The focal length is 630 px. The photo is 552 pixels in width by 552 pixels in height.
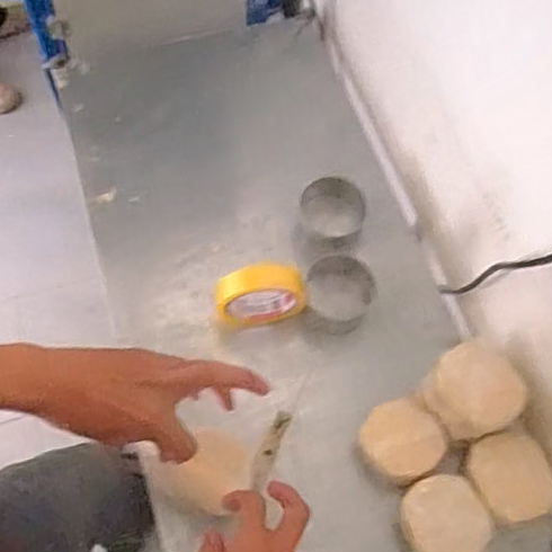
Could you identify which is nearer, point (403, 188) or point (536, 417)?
point (536, 417)

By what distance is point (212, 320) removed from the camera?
727 mm

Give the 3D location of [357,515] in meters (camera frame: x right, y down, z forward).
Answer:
(0.083, 0.242, 0.638)

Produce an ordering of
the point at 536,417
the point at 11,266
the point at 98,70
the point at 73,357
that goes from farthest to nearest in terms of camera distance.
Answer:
the point at 11,266 > the point at 98,70 > the point at 536,417 > the point at 73,357

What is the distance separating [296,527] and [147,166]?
1.646 ft

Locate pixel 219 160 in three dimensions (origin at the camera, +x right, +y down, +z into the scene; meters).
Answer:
(-0.076, -0.155, 0.836)

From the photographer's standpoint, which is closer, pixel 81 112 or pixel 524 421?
pixel 524 421

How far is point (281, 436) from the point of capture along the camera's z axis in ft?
2.17

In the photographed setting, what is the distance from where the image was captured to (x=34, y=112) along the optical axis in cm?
174.4

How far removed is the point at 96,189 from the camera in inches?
30.89

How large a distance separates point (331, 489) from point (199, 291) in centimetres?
26.6

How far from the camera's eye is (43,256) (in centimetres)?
161.8

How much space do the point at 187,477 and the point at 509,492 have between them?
31.5cm

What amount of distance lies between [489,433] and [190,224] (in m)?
0.42

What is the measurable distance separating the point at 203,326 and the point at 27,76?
133.2cm

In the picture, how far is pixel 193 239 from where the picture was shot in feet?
2.53

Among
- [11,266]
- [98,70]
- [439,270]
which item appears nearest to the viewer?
[439,270]

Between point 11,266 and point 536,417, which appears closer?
point 536,417

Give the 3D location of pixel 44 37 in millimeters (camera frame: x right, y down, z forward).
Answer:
(-346, -356, 928)

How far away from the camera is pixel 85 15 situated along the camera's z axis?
2.979ft

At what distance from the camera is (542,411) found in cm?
61.8

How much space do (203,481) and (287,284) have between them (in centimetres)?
20.9

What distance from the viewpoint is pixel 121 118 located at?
0.84 m
